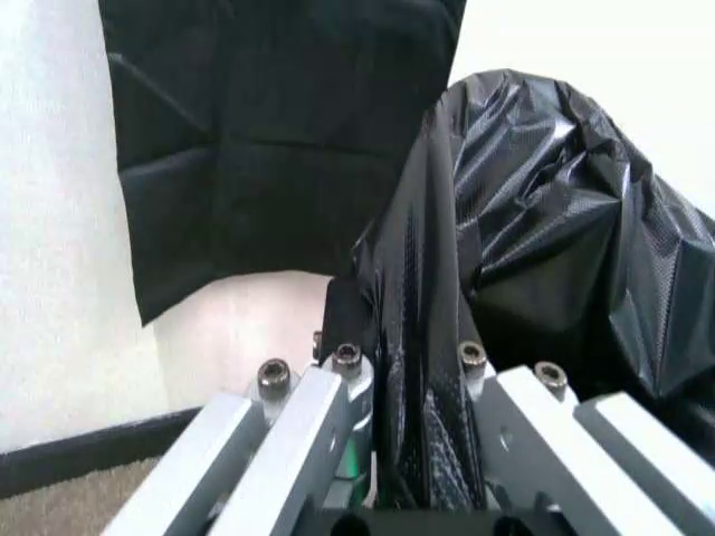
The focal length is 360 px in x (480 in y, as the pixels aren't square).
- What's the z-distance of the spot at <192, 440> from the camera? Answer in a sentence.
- The camera sees the spot at <192, 440> at a depth of 70 millimeters.
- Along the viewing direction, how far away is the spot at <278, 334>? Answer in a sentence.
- By my estimate, the spot at <278, 334> is 477 millimeters from the camera.
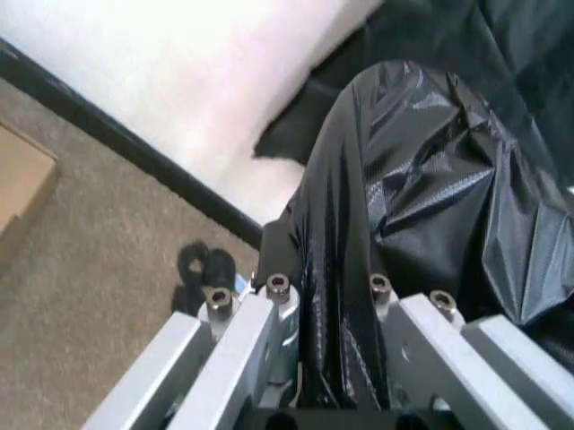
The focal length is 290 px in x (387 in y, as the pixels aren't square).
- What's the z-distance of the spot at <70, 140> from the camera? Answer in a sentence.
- The camera sees the spot at <70, 140> at a depth of 427 millimeters.
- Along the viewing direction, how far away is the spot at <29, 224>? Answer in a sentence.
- By my estimate, the spot at <29, 224> is 356 millimeters from the camera.
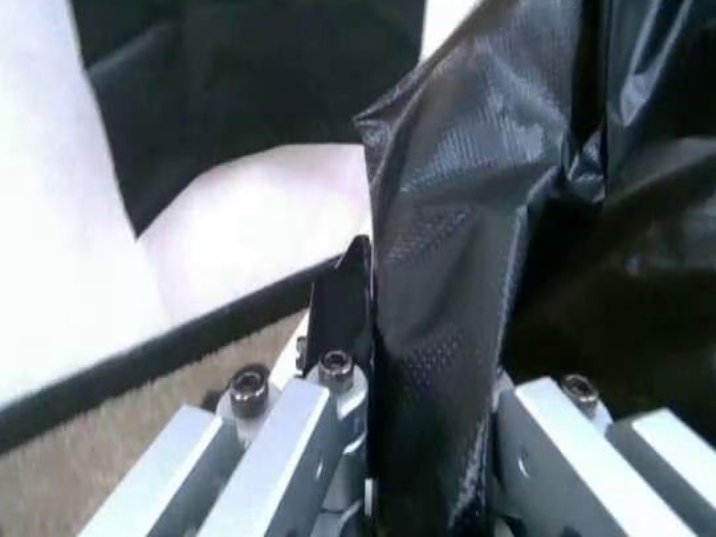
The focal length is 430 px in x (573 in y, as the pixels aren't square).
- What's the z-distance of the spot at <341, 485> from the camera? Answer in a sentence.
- The camera sees the spot at <341, 485> at a depth of 92 millimeters.
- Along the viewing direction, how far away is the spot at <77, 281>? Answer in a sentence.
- By my estimate, the spot at <77, 281> is 406 millimeters from the camera.
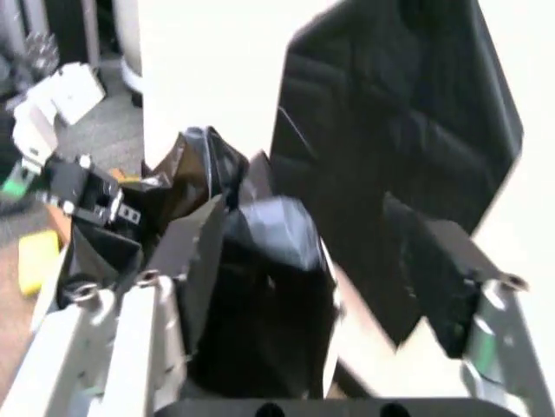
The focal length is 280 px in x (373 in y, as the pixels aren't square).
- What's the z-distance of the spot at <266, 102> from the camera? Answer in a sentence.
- The camera sees the spot at <266, 102> at a depth of 522 millimeters.
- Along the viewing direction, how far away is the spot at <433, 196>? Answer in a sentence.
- By my estimate, the spot at <433, 196> is 359 millimeters from the camera.
